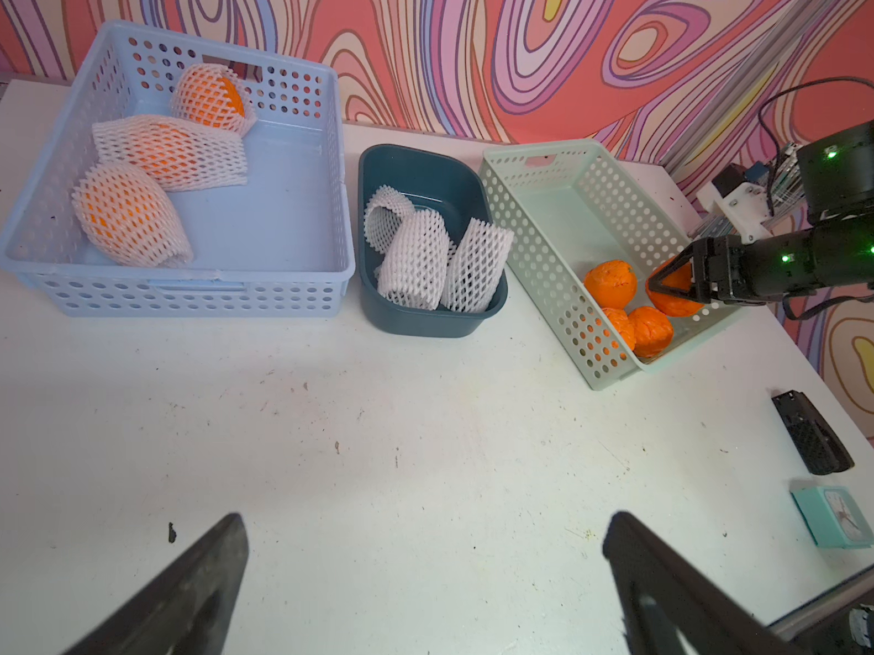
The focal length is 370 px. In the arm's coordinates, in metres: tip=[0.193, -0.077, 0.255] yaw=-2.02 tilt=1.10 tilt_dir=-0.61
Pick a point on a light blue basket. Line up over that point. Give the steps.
Light blue basket: at (267, 231)
Spot straight below the gripper: (332, 578)
Offset right in the image ≈ -0.120 m
Offset up in the image ≈ 0.320 m
Image right, in the arm's axes = (cos(yaw), sin(yaw)) = (cos(-2.02), sin(-2.02)) = (-0.434, -0.901)
Image up, in the arm's axes = (-sin(yaw), cos(yaw)) = (0.901, -0.434)
Move = offset right × image right + offset up × image up = -0.120 × (-0.434, -0.901) + 0.320 × (0.901, -0.434) = (0.340, -0.031) m
Target = tip + move = (0.193, -0.077) + (0.340, -0.031) = (0.533, -0.108) m
Distance to move = √(0.340² + (-0.031)²) = 0.341 m
Already lined up (within 0.02 m)? 0.341 ≥ 0.02, so no
